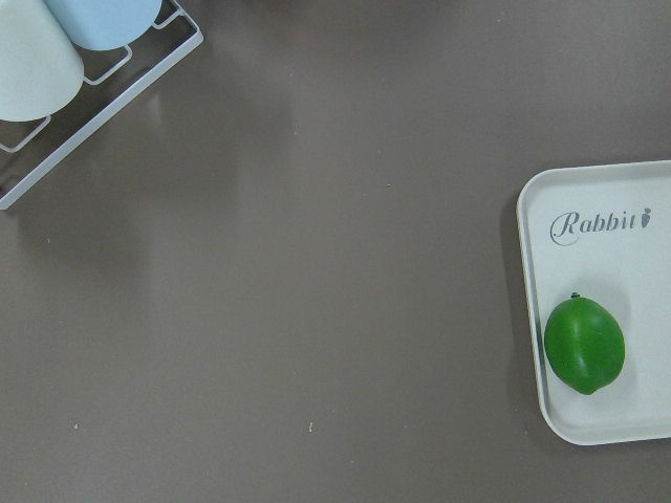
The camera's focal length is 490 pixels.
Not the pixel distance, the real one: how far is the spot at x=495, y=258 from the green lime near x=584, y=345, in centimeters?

9.4cm

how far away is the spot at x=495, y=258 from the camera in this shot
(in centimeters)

40.6cm

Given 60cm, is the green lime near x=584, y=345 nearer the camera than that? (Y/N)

Y

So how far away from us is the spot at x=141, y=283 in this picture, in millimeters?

402mm

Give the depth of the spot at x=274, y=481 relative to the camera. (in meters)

0.386m

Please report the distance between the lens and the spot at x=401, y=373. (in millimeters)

395mm

